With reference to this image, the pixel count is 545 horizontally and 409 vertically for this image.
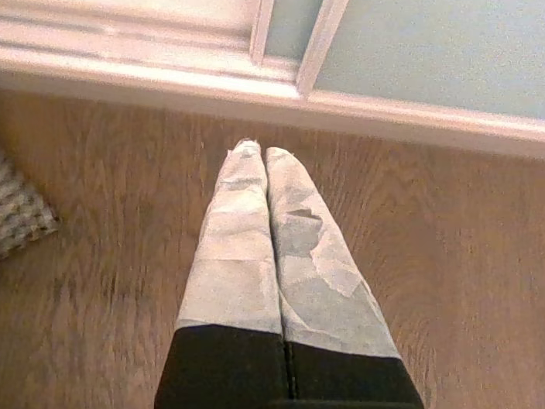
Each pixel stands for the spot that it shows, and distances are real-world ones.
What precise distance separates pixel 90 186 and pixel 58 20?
23.0cm

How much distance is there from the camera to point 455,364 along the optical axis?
68.3 cm

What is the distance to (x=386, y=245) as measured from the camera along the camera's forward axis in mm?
709

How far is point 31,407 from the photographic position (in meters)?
0.583

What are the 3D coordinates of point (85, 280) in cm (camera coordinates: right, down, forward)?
(-24.5, 9.9, 63.1)

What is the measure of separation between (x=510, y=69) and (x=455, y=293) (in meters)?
0.298

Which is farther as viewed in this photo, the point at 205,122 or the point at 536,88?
the point at 205,122

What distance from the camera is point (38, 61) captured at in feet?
2.060

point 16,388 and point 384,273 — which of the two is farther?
point 384,273

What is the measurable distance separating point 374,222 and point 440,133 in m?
0.160

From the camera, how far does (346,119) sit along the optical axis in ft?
2.333

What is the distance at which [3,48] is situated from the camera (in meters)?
0.622

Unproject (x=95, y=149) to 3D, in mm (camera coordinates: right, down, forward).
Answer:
(-250, -77, 678)

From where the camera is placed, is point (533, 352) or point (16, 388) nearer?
point (16, 388)

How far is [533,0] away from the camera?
0.491 metres

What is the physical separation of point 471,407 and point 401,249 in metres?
0.215

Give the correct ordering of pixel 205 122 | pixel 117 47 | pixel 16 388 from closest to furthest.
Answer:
pixel 16 388, pixel 117 47, pixel 205 122

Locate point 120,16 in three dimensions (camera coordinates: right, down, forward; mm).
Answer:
(-208, -257, 652)

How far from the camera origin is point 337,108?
0.683 meters

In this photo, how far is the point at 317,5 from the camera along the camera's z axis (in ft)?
1.786

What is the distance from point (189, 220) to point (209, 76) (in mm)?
196

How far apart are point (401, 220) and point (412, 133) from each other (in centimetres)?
12.6

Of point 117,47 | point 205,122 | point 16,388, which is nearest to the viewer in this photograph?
point 16,388
